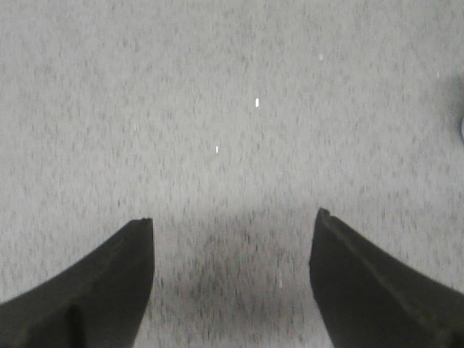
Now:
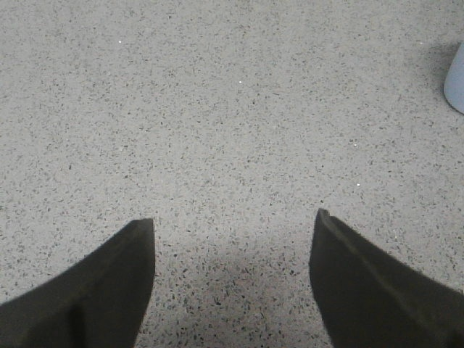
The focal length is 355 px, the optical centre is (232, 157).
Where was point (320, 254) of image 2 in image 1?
on the gripper
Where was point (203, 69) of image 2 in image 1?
[203, 108]
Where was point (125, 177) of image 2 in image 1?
hidden
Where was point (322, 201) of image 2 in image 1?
hidden
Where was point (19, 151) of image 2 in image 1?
[12, 209]
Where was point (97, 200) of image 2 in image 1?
hidden
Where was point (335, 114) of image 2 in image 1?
[344, 160]
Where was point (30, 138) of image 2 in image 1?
[23, 195]
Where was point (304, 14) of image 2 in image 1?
[311, 39]
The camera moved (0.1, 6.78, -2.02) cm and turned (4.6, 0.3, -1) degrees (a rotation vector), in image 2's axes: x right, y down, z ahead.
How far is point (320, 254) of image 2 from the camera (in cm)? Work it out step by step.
Same point in image 1: it moves with the camera, so can't triangulate
Estimated depth ≈ 10.8 cm
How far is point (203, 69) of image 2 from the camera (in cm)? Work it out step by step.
Same point in image 1: (203, 108)
Lens distortion: small
Corrected for the turn = (203, 108) rotated by (-4.6, -0.3, 1) degrees = (202, 136)
Parallax in y = 136 - 69 = 67 px
Pixels from centre = 136 - 157 = -21 px
Depth = (focal length · move down - pixels from centre · move ahead) / parallax = (355 · 6.78 - (-21) · (-2.02)) / 67 = (2406.9 - 42.42) / 67 = 2364.48 / 67 = 35.3 cm
